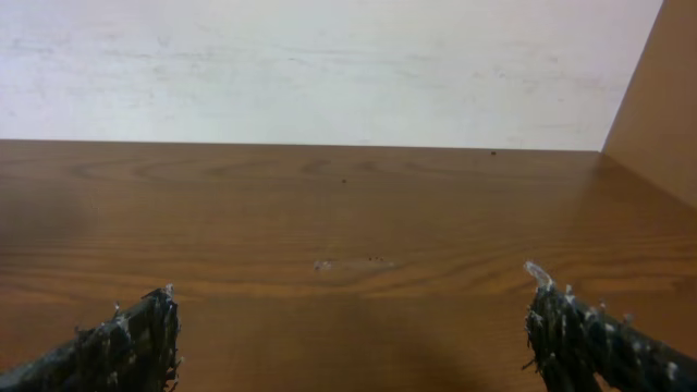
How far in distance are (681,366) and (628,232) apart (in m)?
0.490

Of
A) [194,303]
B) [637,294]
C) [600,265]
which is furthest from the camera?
[600,265]

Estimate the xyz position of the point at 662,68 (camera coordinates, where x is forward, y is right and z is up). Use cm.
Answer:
(55.5, 50.3, 20.0)

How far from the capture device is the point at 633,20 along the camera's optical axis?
1.841ft

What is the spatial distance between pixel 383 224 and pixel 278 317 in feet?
0.577

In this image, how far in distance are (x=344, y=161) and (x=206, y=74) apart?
247 millimetres

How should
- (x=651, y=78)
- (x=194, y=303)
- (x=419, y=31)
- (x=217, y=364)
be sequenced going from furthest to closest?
(x=651, y=78) > (x=419, y=31) > (x=194, y=303) > (x=217, y=364)

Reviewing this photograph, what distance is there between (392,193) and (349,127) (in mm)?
166

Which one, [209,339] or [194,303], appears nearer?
[209,339]

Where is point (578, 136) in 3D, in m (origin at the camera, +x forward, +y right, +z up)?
(0.646, 0.431, 0.107)

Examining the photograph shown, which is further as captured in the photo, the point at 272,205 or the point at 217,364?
the point at 272,205

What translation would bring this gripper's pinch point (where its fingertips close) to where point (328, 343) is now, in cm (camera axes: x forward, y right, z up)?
(18.4, -1.3, -8.3)

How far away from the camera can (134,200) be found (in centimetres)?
43.1

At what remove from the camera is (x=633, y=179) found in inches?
22.76

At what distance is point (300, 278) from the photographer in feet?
1.111

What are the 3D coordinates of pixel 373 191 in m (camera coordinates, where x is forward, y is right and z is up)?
(0.489, 0.038, 0.005)

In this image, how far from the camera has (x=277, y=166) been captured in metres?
0.535

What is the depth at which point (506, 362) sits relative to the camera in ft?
0.902

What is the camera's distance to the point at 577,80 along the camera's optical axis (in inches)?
23.51

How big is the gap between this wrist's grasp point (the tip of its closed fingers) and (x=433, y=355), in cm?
21.4

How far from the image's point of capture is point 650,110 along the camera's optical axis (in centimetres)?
57.3

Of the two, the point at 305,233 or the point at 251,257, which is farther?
the point at 305,233

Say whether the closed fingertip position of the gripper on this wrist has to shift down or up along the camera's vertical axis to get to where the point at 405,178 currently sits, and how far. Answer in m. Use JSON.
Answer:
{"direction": "up", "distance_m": 0.060}

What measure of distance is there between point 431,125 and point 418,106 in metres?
0.043

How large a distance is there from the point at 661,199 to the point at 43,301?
76.5 centimetres

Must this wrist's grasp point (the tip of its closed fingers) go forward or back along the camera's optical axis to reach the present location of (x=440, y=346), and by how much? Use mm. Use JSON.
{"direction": "forward", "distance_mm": 188}

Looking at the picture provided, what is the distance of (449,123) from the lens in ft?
2.000
